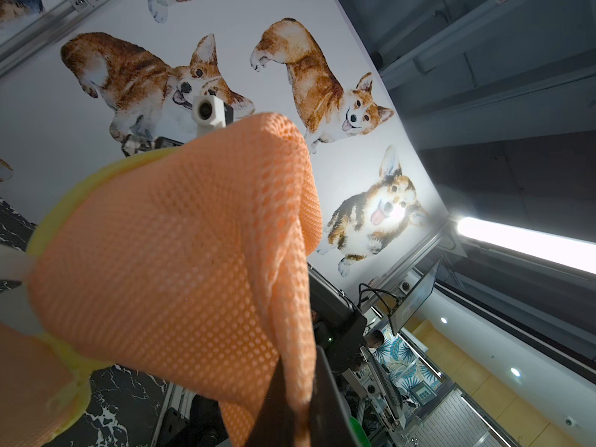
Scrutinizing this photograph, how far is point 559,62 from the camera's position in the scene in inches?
66.36

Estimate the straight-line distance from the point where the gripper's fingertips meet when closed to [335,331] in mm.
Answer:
457

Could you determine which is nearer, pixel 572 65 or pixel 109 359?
pixel 109 359

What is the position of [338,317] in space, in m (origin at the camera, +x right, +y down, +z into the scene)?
(0.082, 0.180, 0.512)

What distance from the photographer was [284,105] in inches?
27.55

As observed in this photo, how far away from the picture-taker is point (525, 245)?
0.605 metres

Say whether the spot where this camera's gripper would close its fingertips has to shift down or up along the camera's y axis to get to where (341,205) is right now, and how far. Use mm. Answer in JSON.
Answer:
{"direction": "up", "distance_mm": 102}

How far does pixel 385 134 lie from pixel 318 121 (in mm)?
224

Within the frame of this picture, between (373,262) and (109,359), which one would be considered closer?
(109,359)

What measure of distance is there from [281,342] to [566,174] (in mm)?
3048

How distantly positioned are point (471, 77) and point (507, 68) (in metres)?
0.292

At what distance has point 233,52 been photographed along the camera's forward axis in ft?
2.127

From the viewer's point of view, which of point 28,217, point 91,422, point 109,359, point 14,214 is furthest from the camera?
point 28,217

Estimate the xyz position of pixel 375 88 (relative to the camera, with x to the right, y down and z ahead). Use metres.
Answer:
(0.237, -0.387, 0.752)

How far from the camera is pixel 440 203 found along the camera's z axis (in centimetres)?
85.2

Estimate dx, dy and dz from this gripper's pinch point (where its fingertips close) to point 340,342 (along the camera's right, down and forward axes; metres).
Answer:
(0.084, 0.176, 0.410)

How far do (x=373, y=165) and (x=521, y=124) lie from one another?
2197mm

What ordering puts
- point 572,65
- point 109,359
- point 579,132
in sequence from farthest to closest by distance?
point 579,132
point 572,65
point 109,359

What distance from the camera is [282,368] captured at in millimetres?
79

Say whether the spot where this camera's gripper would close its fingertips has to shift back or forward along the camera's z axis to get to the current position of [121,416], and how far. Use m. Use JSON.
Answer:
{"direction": "forward", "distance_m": 0.370}

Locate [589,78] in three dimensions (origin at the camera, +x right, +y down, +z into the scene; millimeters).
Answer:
(1953, -908, 1605)

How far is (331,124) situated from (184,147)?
70.1 cm

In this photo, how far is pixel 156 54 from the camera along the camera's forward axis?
24.06 inches

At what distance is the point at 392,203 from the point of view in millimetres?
820

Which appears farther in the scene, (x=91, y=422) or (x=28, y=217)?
(x=28, y=217)

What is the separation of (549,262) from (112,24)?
1134mm

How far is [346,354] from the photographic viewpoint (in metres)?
0.521
